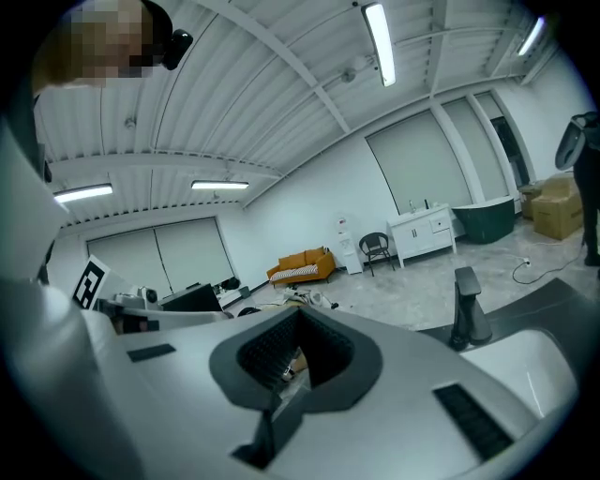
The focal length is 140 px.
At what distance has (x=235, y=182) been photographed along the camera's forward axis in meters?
2.50

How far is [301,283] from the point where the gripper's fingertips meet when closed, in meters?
3.29

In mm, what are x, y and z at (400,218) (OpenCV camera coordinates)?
(1657, -315, 2064)

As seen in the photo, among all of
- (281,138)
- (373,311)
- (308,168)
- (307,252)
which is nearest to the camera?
(373,311)

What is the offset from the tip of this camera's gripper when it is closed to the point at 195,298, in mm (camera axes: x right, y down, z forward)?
(-524, 254, 479)

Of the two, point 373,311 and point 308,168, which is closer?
point 373,311

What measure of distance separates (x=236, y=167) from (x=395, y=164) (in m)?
2.96

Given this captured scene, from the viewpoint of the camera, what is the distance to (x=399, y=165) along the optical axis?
2175 millimetres

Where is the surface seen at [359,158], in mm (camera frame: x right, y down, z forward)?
(1156, -1561, 2475)

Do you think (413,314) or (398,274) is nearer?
(413,314)

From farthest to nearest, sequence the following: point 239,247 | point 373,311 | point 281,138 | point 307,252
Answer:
point 239,247, point 307,252, point 281,138, point 373,311

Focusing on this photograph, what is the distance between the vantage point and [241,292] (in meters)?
3.58

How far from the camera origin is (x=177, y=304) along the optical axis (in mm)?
509

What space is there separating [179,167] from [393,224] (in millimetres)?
3343

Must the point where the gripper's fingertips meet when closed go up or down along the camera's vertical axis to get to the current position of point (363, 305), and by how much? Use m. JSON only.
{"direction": "down", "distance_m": 0.810}

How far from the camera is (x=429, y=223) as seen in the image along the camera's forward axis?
1727mm

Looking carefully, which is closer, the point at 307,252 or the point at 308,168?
the point at 308,168

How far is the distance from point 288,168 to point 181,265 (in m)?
3.55

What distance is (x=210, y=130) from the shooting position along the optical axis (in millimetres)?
1424

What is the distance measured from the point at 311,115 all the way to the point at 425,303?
9.666ft

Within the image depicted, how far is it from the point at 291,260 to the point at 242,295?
5.582ft

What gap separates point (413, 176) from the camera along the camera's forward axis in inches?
82.35

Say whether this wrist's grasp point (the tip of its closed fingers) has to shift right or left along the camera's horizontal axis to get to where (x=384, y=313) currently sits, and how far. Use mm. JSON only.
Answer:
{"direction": "right", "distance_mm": 927}

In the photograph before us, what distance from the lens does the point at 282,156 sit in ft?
8.99

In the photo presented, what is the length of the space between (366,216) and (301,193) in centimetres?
154.6

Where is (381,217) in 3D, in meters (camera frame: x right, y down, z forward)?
(1.540, -0.401, 2.503)

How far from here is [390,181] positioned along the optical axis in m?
2.33
